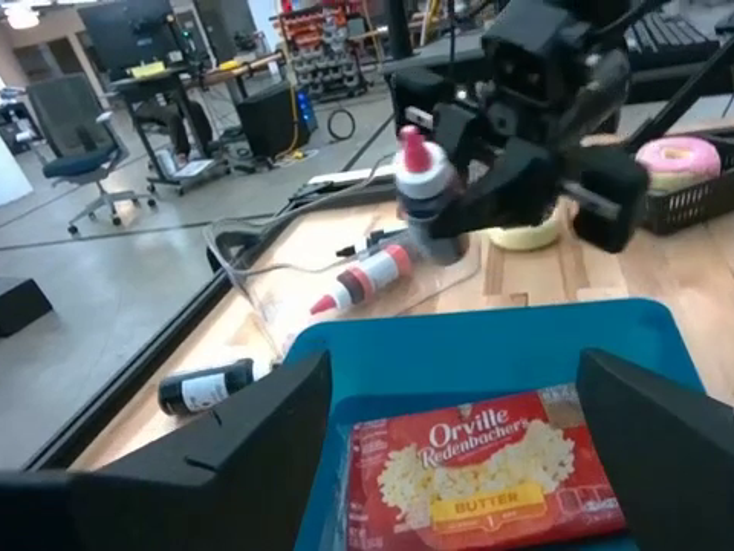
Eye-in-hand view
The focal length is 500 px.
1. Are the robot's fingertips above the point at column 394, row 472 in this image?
Yes.
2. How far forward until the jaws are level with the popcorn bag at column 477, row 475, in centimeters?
14 cm.
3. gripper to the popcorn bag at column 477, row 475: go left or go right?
Right.
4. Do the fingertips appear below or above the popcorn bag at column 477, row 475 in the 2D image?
Above.
